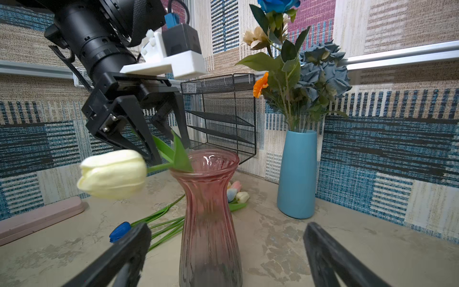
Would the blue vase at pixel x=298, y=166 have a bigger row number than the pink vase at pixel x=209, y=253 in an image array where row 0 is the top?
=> no
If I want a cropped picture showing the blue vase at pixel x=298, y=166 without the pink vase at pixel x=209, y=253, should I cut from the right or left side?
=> left
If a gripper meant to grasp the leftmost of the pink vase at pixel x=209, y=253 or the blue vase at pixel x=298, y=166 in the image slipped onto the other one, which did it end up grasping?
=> the blue vase
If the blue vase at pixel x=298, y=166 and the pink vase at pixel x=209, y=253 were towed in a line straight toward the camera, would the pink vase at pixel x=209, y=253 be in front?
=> yes
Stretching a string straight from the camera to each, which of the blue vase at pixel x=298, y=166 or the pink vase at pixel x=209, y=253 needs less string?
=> the pink vase
